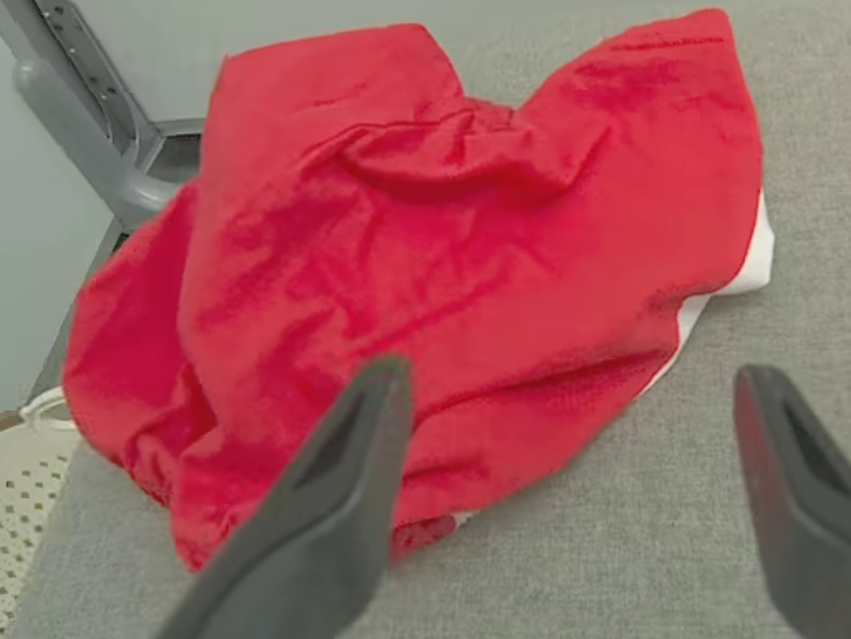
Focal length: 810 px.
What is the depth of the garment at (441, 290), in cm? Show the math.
Actual size ~ 23.0 cm
Edge pixels: (76, 308), (766, 275)
Size in the image = sqrt((766 - 76)**2 + (308 - 275)**2) = 691 px
Distance = focal length * actual size / size in the image = 810 * 23.0 / 691 = 27.0 cm
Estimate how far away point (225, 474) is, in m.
0.234
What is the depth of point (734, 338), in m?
0.263
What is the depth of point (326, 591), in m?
0.079
